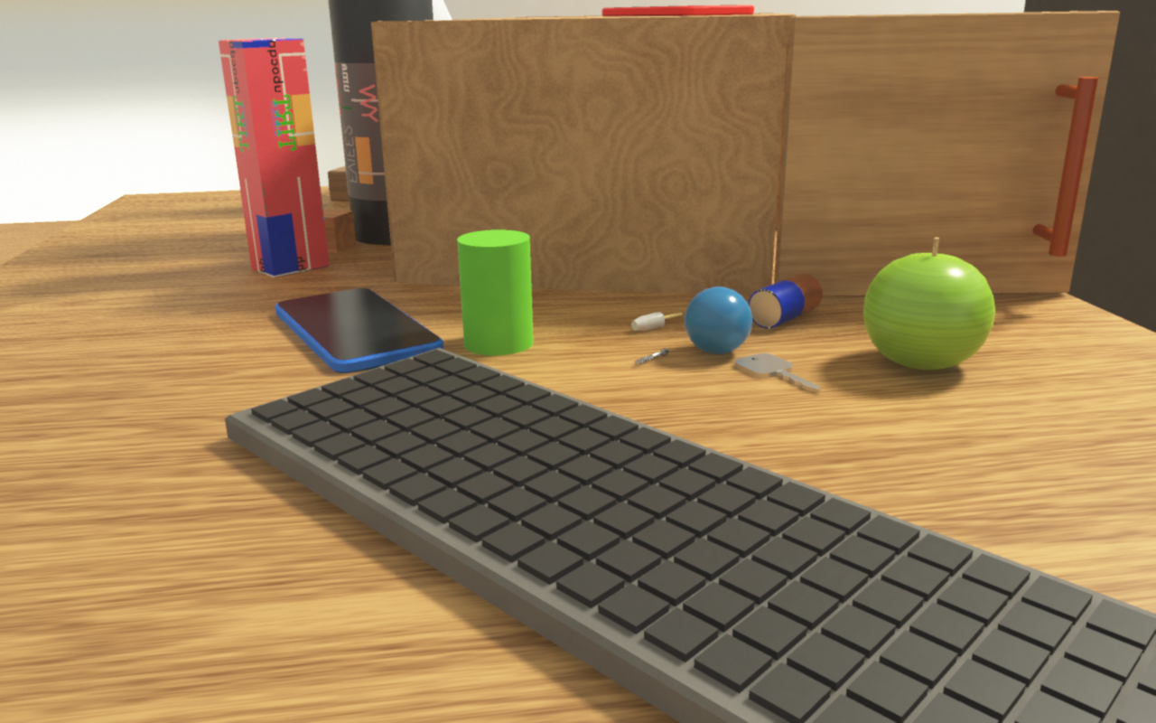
Give your best guess for how wide the box at (275,154) is. Measure in m.

0.060 meters

Give an estimate of the overall length of the box at (275,154). Measure in m.

0.176 meters

Along the viewing direction, how far away is the phone at (356,329)? Measure in m.

0.576 meters

Report the depth value at the plug. Measure in m.

0.587 meters

